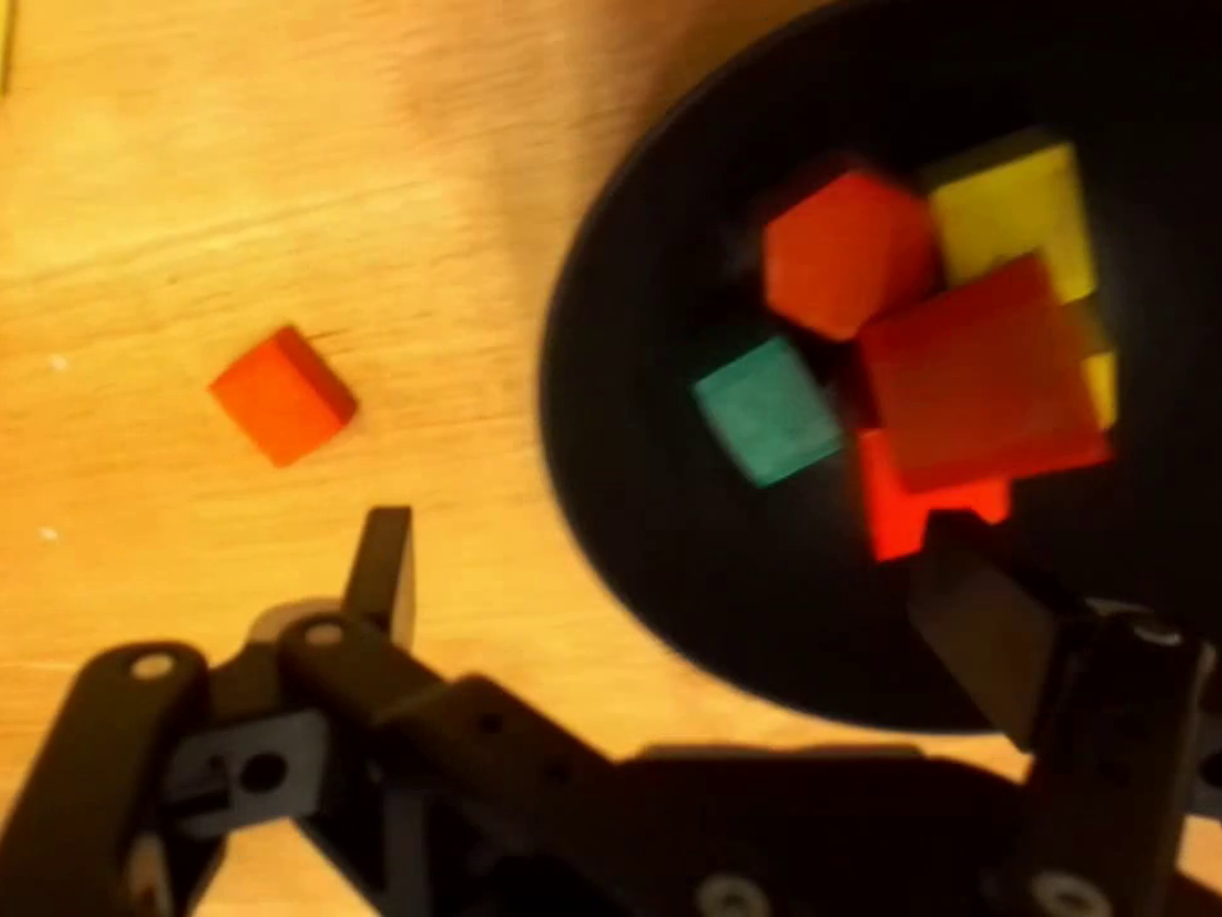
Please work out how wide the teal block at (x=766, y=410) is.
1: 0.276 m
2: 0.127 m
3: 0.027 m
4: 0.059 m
3
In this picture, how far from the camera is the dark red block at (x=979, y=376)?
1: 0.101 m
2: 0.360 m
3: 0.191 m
3
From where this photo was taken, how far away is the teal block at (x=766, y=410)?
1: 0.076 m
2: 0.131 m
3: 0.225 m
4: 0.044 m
3
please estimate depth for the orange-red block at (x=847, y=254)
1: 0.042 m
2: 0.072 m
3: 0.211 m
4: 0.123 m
3
